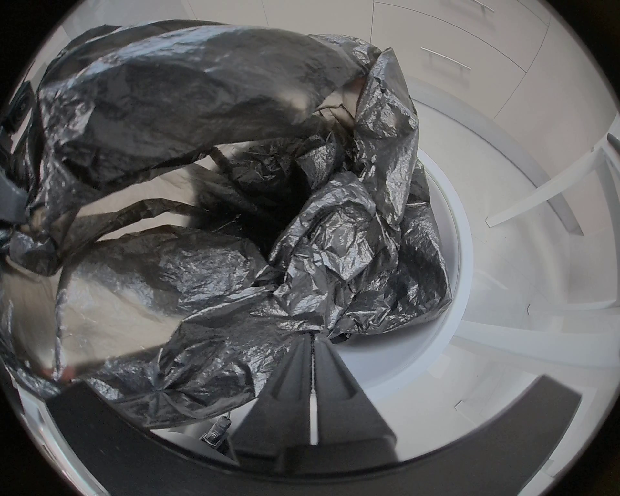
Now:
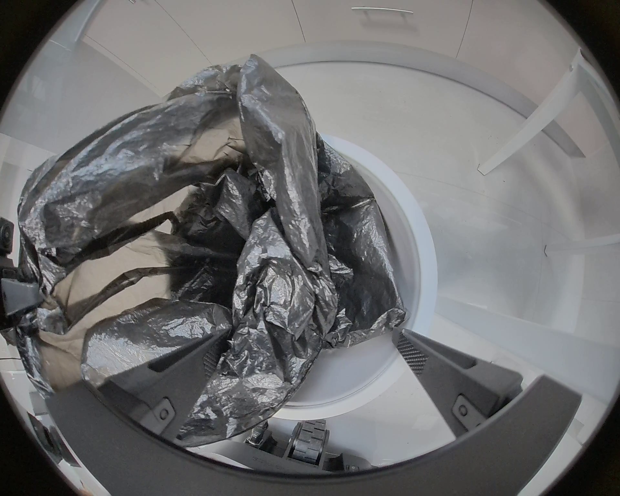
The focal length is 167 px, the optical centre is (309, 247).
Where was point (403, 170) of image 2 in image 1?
hidden
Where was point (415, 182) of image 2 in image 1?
hidden
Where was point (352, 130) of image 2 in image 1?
hidden
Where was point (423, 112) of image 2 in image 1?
[451, 158]
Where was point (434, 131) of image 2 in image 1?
[456, 177]
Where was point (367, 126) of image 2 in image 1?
hidden
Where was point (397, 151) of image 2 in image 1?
hidden
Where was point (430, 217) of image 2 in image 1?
hidden
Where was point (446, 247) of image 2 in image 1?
hidden
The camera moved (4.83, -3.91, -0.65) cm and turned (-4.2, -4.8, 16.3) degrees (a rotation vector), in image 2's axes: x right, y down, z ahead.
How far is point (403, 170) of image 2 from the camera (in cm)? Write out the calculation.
In image 1: hidden, so can't triangulate
Depth by eye ≈ 32.2 cm
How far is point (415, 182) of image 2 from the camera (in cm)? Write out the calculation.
In image 1: hidden, so can't triangulate
Depth by eye ≈ 31.5 cm
